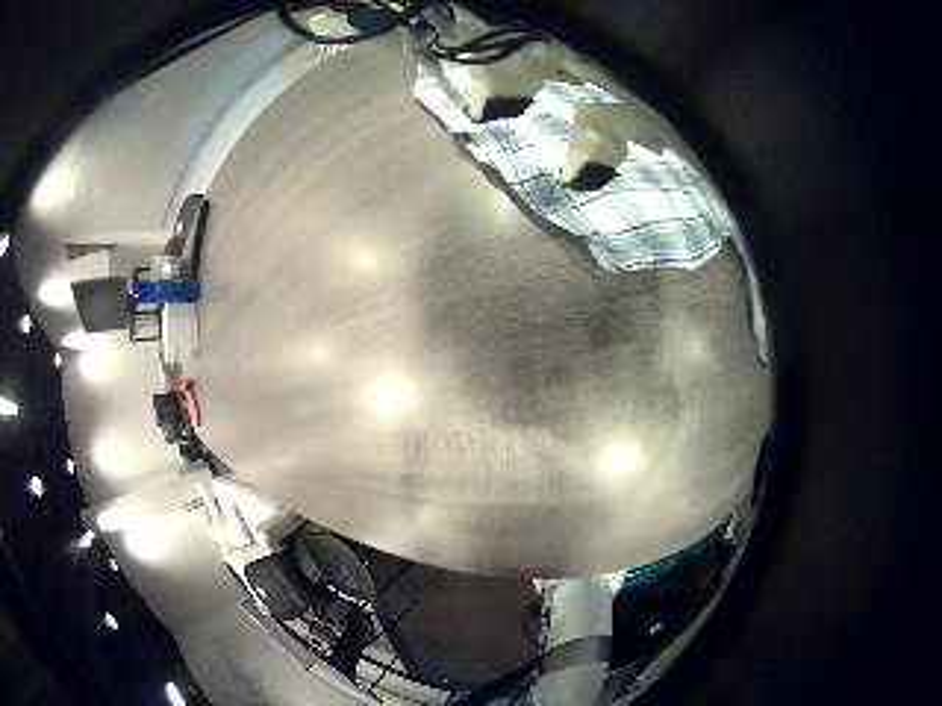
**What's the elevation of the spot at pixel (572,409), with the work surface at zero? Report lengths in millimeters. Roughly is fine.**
0

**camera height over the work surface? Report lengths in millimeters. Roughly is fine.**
177

